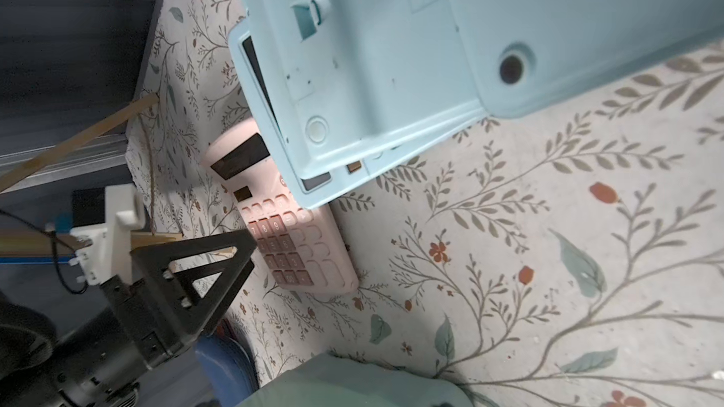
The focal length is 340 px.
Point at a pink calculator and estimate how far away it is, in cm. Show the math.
Location: (296, 234)
Endpoints: (229, 129), (333, 293)
Span in the image = √((333 − 229)² + (293 − 129)²) = 194 px
Physical span ≈ 14.4 cm
Distance = focal length × physical span ÷ span in the image = 340 × 14.4 ÷ 194 = 25.2 cm
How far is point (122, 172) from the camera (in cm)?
70.3
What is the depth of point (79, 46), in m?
0.42
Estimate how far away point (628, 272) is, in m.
0.14
